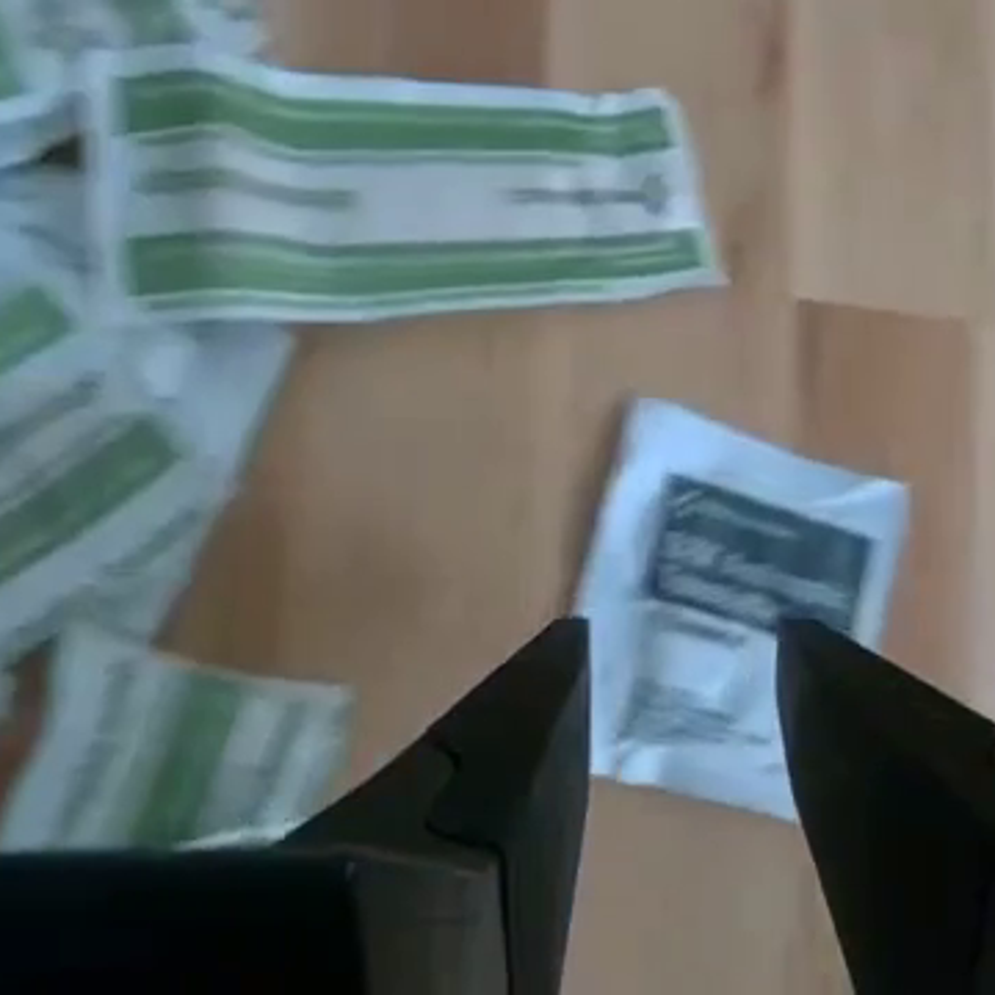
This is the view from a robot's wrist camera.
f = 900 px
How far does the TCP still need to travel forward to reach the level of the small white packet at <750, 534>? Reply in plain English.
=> Only counting the approach direction, the small white packet at <750, 534> is forward of the fingertip plane by 0.034 m.
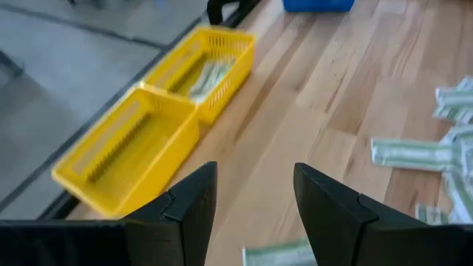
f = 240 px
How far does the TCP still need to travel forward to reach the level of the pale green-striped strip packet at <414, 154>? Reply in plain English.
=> Only counting the approach direction, the pale green-striped strip packet at <414, 154> is forward of the fingertip plane by 0.143 m.
